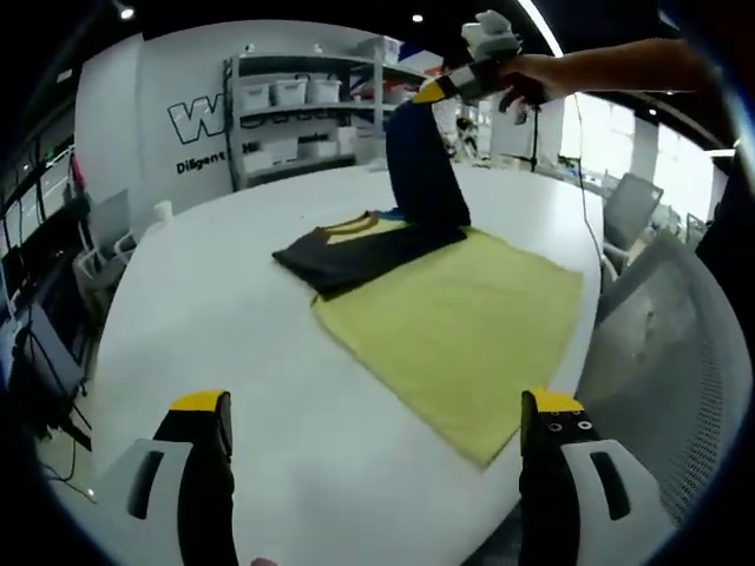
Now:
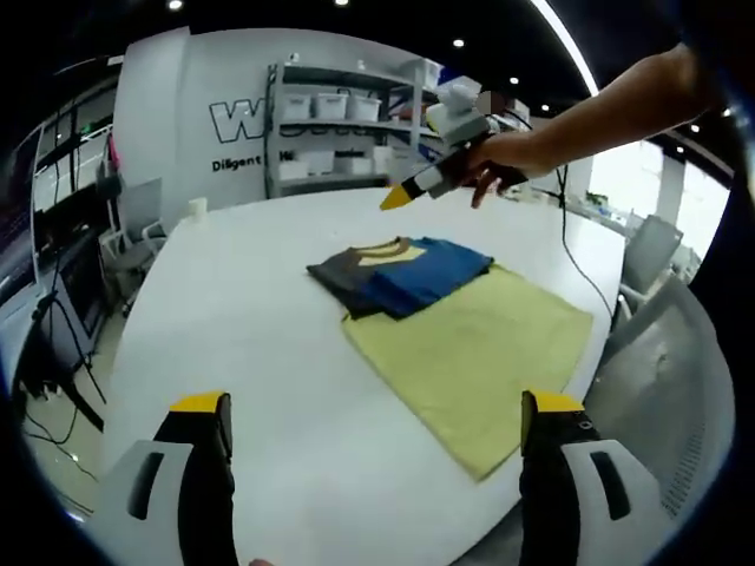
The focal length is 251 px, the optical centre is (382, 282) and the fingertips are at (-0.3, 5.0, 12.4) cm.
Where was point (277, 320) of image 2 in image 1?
[246, 313]
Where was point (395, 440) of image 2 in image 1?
[381, 431]
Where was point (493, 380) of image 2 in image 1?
[481, 355]
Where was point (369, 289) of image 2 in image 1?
[339, 267]
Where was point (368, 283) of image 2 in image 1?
[338, 261]
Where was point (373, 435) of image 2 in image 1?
[356, 427]
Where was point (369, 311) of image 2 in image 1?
[340, 291]
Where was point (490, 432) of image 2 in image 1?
[485, 414]
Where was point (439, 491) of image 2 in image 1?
[437, 485]
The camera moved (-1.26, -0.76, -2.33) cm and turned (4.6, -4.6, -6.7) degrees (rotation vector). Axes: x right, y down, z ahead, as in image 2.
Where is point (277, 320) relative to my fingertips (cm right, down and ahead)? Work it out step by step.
In image 1: (246, 313)
Lens distortion: too large to triangulate
Estimated depth ≈ 30.7 cm
Right of the camera ≈ -13.8 cm
Down from the camera ≈ 5.0 cm
From the fingertips = (right, down, depth) - fingertips = (-13.8, 5.0, 30.7) - (-0.3, 5.0, 12.4) = (-13.5, 0.0, 18.3) cm
Would the fingertips close on that exact spot? no
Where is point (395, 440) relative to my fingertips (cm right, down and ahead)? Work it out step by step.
In image 1: (381, 431)
Lens distortion: too large to triangulate
Estimated depth ≈ 17.9 cm
Right of the camera ≈ 1.1 cm
Down from the camera ≈ 13.2 cm
From the fingertips = (right, down, depth) - fingertips = (1.1, 13.2, 17.9) - (-0.3, 5.0, 12.4) = (1.4, 8.2, 5.5) cm
Would the fingertips close on that exact spot? no
